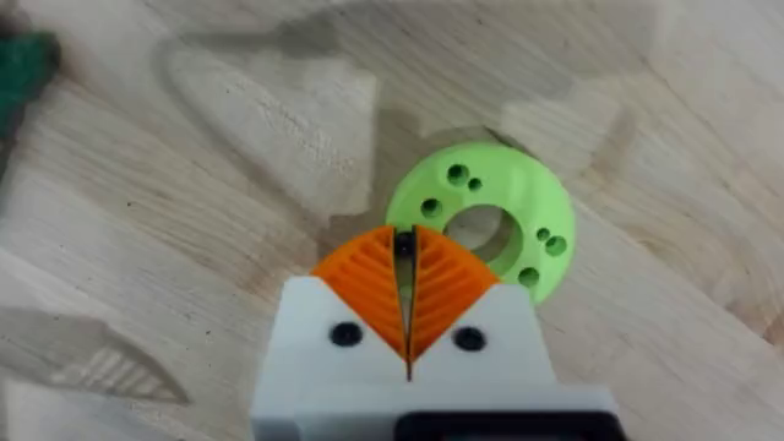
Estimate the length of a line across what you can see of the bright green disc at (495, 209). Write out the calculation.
Physical size ≈ 8.3 cm
Edges: (414, 165), (572, 251)
Size in pixels = √((572 - 414)² + (251 - 165)²) = 180 px
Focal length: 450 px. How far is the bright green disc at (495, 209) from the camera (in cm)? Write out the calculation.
Depth = focal length · physical size / size in pixels = 450 · 8.3 / 180 = 20.8 cm
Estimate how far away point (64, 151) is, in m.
0.204
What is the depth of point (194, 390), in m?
0.245
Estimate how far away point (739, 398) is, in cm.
26.3
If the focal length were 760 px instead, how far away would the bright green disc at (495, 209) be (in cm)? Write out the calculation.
Depth = focal length · physical size / size in pixels = 760 · 8.3 / 180 = 35.0 cm
